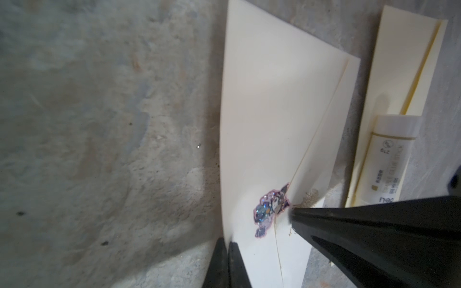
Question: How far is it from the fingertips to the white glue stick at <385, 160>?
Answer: About 15.2 cm

